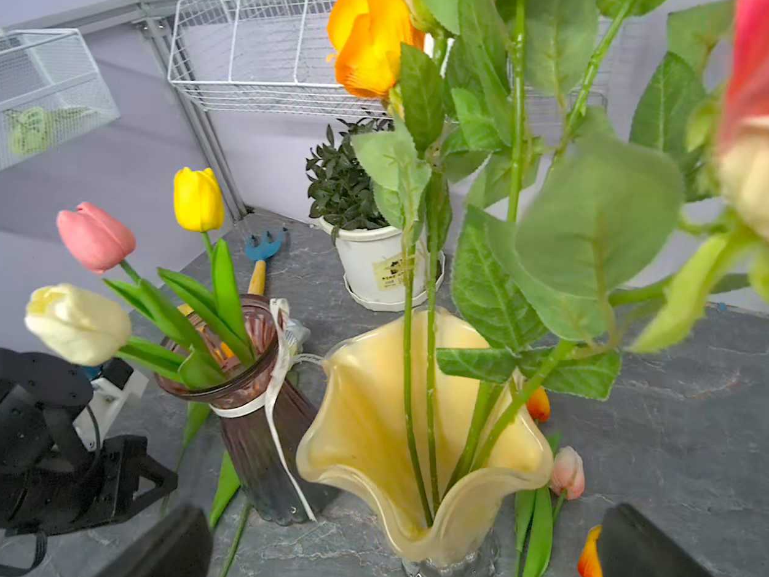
* **approach-axis distance from the jaw tips to the orange tulip at (369, 24) (cm):** 21
* **the yellow vase lateral side vs the fingertips:** left
* **the pink tulip at (95, 235) along-axis offset from the jaw tips (cm):** 20
* **horizontal and vertical fingertip correction for the orange tulip at (369, 24) (cm):** left by 2 and up by 11
* **required lateral move for the pink tulip at (95, 235):** left
